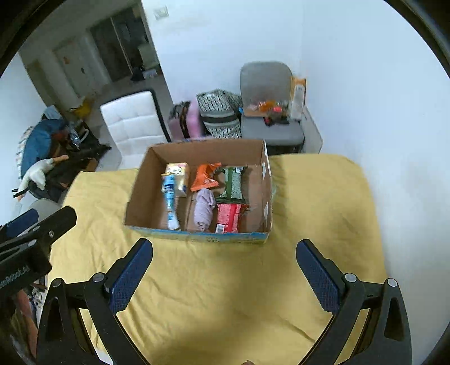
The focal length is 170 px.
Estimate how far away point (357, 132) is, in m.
0.468
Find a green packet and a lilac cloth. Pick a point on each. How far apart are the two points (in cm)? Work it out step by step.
Green packet: pixel (232, 195), depth ≈ 44.5 cm
Lilac cloth: pixel (205, 204), depth ≈ 44.1 cm
Gap across the image ≈ 7.2 cm
Depth gap = 44.5 - 44.1 = 0.4 cm
Straight-line distance = √(gap across the image² + depth gap²) = √(7.2² + 0.4²) = 7.2 cm
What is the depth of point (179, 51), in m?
0.890
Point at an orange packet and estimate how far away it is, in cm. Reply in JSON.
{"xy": [205, 171], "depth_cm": 47.8}
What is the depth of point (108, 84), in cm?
331.4
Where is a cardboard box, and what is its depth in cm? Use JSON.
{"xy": [146, 214], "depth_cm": 45.6}
